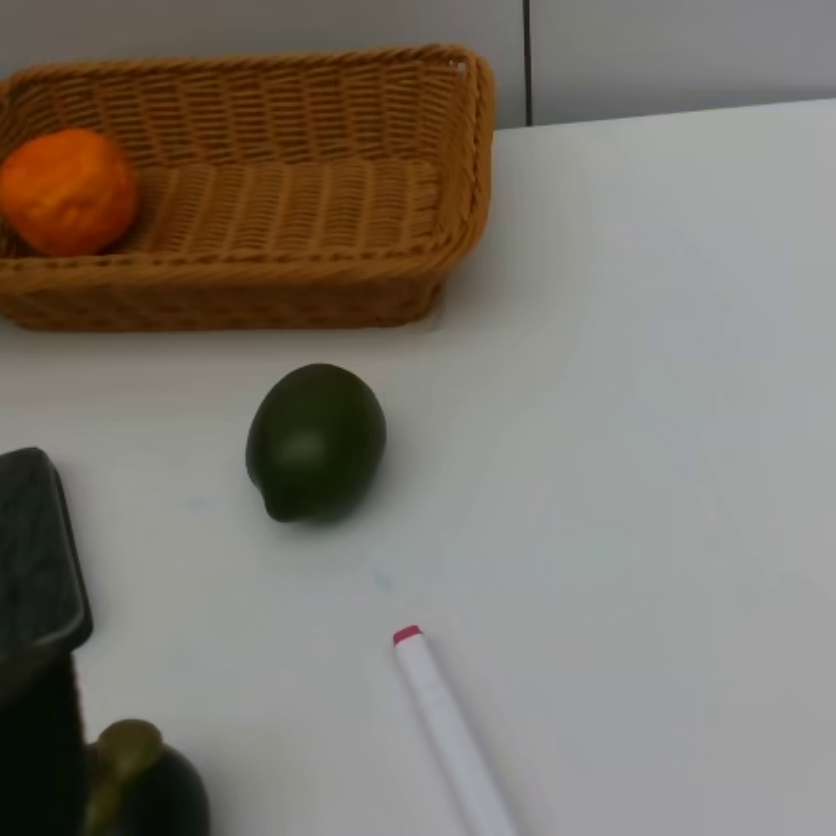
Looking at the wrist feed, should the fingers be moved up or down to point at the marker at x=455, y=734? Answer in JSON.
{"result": "down"}
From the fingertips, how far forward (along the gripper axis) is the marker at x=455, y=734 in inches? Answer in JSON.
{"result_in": 8.4}
